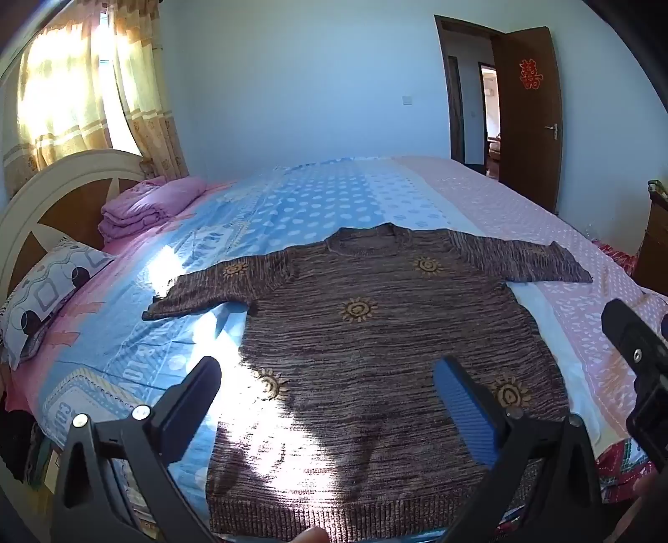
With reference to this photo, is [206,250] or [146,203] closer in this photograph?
[206,250]

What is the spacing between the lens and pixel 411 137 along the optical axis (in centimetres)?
204.1

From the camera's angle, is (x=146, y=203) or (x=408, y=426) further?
(x=146, y=203)

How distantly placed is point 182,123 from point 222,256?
213.4 centimetres

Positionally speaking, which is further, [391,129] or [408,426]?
[391,129]

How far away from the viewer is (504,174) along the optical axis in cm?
227.8

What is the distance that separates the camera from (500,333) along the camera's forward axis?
27.2 cm

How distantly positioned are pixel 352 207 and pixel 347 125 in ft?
5.938

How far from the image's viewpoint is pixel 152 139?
1223 millimetres

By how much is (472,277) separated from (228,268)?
458mm

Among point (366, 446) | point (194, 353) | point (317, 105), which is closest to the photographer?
point (366, 446)

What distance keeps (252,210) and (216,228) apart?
0.479 feet

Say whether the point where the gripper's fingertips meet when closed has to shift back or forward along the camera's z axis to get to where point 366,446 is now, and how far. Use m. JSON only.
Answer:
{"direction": "forward", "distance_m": 0.077}

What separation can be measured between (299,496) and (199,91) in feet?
9.324

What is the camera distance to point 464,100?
9.508 ft

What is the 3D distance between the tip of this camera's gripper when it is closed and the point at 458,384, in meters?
0.070

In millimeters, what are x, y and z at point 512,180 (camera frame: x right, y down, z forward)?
(2129, -1207, 2177)

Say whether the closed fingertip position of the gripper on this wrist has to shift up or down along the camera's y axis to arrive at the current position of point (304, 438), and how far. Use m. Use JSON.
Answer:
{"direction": "down", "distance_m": 0.117}

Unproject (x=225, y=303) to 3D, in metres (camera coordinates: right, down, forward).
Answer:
(-0.167, 0.029, 0.402)

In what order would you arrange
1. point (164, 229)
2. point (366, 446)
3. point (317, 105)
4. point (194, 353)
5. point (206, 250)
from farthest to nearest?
point (317, 105), point (164, 229), point (206, 250), point (194, 353), point (366, 446)

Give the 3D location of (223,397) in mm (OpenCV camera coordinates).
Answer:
(-120, 131, 263)

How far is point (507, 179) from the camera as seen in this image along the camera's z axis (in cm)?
226.6

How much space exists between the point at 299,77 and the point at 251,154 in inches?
34.59

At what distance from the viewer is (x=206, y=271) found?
0.510 meters

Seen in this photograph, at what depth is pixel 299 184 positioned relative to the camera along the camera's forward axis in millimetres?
1011

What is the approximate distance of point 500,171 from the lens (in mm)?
2333

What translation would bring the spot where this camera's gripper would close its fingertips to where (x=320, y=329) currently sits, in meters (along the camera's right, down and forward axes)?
(-0.008, 0.023, 0.204)
